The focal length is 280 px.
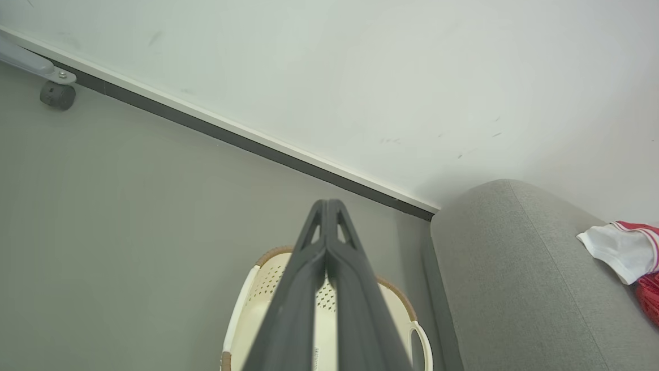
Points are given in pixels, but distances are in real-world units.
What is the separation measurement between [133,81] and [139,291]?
47.4 cm

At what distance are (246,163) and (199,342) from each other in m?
0.426

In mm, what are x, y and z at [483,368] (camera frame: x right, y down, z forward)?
(268, 317, 448)

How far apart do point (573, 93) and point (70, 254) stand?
1.029m

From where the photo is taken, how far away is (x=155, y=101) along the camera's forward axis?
0.642 m

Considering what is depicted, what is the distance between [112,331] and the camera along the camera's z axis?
37.6 centimetres

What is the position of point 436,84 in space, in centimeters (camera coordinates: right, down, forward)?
(23.3, -21.8, 60.4)

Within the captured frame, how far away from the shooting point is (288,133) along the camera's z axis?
700 millimetres

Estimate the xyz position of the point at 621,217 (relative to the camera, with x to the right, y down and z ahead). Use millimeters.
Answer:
(953, 101, 848)

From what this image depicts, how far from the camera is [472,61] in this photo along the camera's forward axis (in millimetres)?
567

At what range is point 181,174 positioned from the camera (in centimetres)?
60.4

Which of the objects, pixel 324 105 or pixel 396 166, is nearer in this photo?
pixel 324 105

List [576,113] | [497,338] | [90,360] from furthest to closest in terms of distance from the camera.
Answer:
[576,113], [497,338], [90,360]

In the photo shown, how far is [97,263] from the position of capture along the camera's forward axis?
16.70 inches

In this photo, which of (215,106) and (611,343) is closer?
(611,343)

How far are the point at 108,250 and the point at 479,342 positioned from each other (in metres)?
0.674

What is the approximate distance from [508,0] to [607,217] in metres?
0.809

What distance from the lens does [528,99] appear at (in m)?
0.616

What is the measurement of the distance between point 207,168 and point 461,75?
603 millimetres

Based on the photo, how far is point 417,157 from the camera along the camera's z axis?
735mm

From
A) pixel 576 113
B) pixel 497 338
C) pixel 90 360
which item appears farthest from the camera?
pixel 576 113

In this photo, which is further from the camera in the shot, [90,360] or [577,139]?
[577,139]

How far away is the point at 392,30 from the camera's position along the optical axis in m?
0.537
